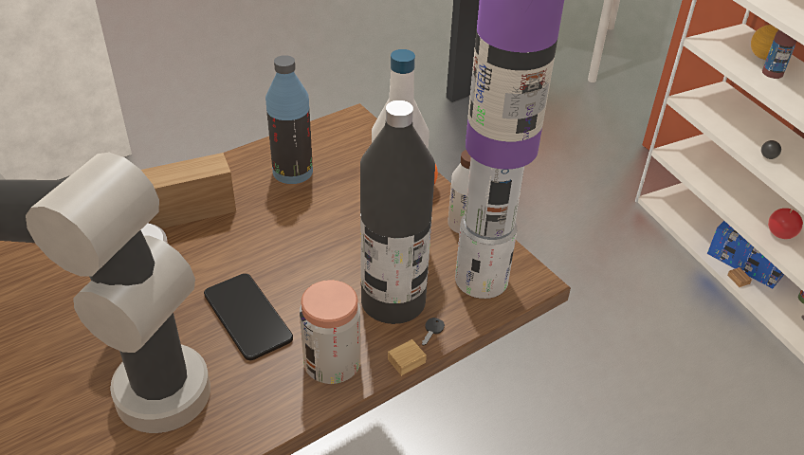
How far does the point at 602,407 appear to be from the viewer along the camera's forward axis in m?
1.795

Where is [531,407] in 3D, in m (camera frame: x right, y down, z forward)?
(0.279, 0.387, 1.789)

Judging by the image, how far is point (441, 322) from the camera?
1095 millimetres

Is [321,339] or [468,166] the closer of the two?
[321,339]

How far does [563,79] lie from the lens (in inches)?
108.94

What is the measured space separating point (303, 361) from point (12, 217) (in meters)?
0.374

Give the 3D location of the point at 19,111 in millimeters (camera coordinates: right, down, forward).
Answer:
(-977, -297, 2122)

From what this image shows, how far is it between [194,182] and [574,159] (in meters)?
1.495

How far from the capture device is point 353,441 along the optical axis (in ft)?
5.623

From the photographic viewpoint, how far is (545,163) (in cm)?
242.5

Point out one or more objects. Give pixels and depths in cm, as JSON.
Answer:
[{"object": "key", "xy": [432, 328], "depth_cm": 108.7}, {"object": "block", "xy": [191, 190], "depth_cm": 119.4}]

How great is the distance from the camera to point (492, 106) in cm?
91.9

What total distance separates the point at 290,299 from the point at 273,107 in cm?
28.8

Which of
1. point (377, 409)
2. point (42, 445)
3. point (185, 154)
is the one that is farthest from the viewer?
point (185, 154)

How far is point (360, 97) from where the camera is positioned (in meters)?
2.653

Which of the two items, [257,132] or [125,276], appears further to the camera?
[257,132]

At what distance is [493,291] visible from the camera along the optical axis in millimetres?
1121

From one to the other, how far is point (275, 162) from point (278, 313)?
0.283m
